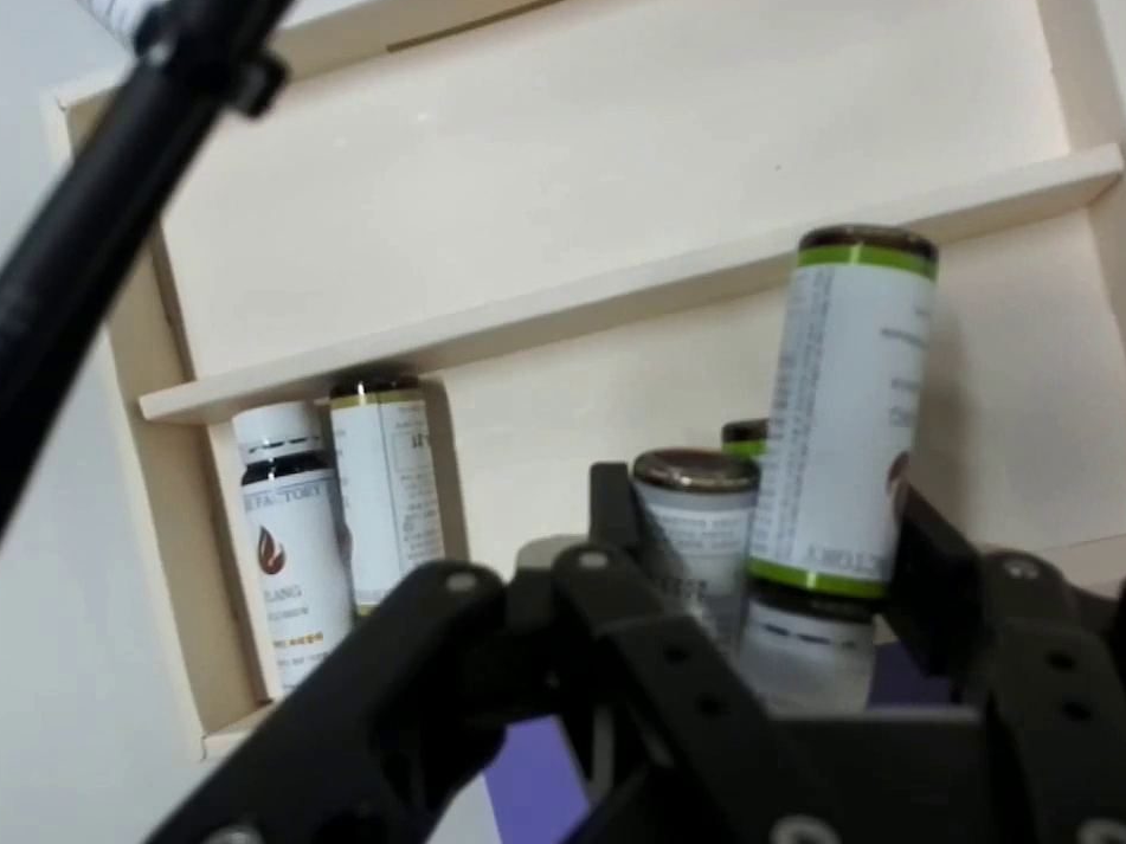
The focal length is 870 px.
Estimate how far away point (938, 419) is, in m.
0.22
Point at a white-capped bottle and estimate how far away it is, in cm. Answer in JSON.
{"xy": [294, 573], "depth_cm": 21.9}
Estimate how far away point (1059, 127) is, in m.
0.21
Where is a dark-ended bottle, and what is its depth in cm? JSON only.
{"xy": [386, 502], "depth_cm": 21.6}
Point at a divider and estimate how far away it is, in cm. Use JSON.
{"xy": [648, 287], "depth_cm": 21.5}
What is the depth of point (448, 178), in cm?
23.6
